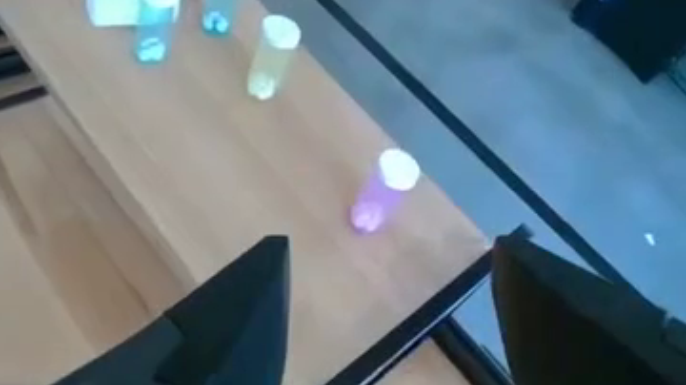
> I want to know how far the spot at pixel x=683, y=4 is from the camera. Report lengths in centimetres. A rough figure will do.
~269 cm.
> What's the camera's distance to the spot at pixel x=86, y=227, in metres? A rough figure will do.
~0.50 m.
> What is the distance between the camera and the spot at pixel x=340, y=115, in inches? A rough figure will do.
~18 in.
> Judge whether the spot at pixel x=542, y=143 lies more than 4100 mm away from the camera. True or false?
False.
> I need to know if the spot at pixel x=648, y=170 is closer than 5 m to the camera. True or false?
True.
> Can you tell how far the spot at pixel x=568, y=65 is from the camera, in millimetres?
~2682 mm.
